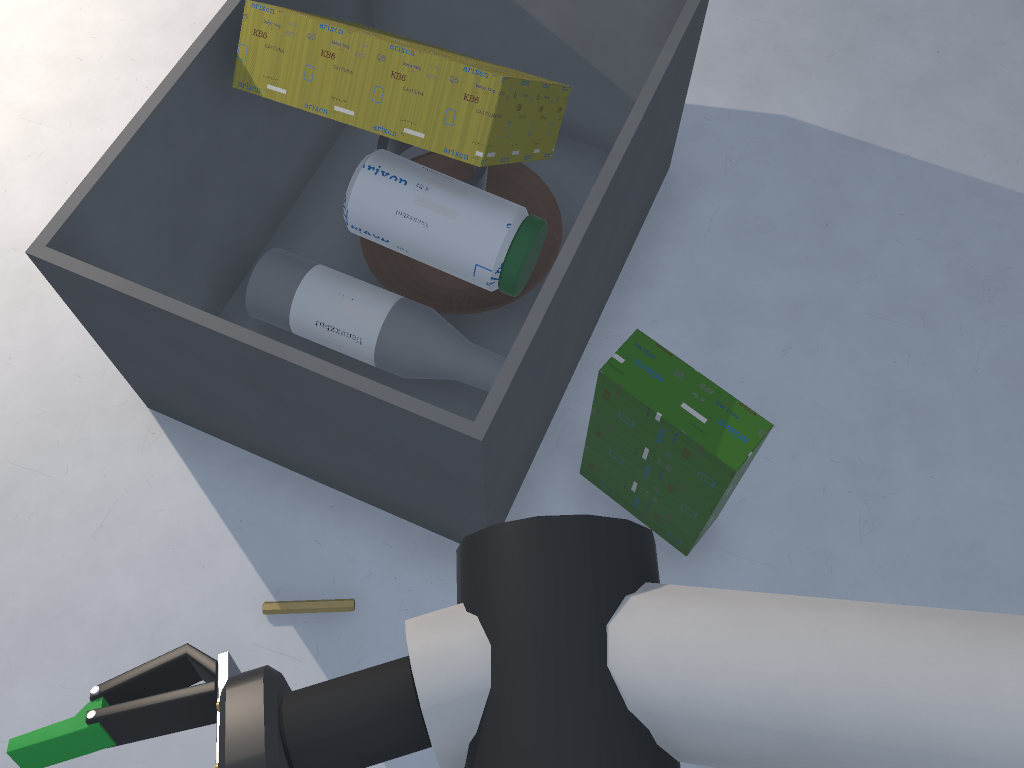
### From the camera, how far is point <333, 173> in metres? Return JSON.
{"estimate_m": 0.872}

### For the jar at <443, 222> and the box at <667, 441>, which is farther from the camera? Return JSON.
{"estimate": "jar"}

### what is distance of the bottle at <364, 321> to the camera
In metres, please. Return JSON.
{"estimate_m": 0.738}

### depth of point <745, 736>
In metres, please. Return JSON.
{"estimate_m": 0.407}

